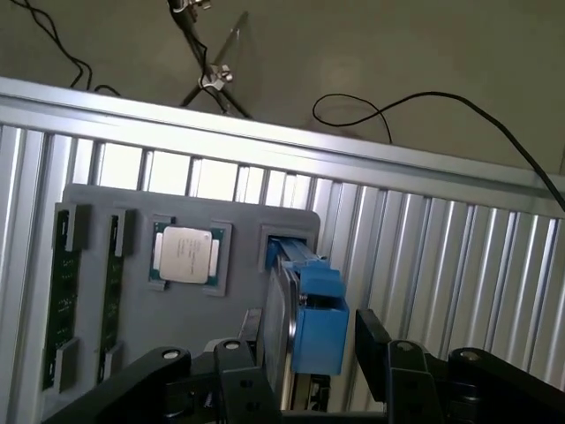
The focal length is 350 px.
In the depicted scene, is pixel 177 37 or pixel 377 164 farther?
pixel 177 37

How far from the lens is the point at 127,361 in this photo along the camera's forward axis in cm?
27.7

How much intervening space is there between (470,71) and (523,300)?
109.2 centimetres

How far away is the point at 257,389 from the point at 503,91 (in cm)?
139.2

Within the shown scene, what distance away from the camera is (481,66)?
3.777ft

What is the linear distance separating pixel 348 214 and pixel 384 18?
1088mm

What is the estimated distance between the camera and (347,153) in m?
0.289

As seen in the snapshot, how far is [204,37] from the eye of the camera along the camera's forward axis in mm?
1081

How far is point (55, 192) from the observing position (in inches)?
10.85

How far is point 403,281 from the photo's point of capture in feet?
0.979

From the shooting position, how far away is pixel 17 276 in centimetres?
27.6

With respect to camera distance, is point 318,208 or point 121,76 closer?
point 318,208

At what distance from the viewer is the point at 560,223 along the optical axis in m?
0.308

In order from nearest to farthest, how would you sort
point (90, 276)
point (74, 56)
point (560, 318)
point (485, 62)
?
point (90, 276)
point (560, 318)
point (74, 56)
point (485, 62)

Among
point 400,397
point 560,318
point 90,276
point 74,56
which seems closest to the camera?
point 400,397

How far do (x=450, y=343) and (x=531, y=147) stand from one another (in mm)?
1158

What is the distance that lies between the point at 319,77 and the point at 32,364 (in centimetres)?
105.4

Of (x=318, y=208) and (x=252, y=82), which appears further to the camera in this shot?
(x=252, y=82)

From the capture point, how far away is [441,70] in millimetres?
1141

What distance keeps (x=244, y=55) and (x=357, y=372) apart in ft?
3.394

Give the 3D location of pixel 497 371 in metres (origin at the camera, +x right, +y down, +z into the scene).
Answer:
(0.058, 0.042, 0.092)

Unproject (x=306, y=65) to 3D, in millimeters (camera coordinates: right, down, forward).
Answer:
(79, -479, 1106)

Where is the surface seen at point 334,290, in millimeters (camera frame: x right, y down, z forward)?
(19, 27, 127)
